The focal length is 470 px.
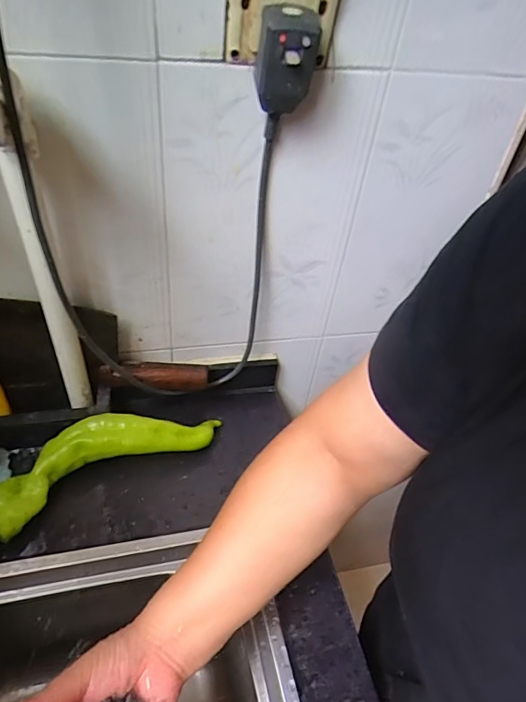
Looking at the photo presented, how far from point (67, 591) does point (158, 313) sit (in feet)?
0.987

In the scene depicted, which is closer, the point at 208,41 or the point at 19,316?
the point at 208,41

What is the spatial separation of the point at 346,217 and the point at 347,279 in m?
0.081

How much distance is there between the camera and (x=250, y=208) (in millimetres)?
478

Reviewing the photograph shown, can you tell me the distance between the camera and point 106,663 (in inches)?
12.00

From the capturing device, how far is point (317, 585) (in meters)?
0.446

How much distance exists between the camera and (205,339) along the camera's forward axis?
57.8 cm

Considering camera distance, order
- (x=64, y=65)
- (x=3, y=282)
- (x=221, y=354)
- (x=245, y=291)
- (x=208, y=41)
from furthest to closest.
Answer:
1. (x=221, y=354)
2. (x=245, y=291)
3. (x=3, y=282)
4. (x=208, y=41)
5. (x=64, y=65)

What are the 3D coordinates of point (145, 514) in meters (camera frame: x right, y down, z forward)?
(-0.125, 0.174, 0.482)

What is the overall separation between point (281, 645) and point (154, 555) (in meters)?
0.147

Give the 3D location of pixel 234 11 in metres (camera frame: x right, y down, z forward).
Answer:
(-0.022, -0.251, 0.366)

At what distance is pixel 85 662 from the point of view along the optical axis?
30.2 centimetres

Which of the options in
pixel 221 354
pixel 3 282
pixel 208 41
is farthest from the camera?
pixel 221 354

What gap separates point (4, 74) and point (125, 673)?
39.3cm

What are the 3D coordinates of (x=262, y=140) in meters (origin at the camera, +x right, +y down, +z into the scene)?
(-0.001, -0.187, 0.432)

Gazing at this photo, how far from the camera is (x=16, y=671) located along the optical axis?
480 millimetres

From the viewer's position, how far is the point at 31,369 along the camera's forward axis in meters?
0.534

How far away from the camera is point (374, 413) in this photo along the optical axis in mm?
328

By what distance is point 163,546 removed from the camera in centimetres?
45.3

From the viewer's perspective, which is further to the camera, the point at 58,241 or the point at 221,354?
the point at 221,354

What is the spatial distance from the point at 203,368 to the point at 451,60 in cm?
38.8

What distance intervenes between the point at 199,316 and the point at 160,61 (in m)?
0.253
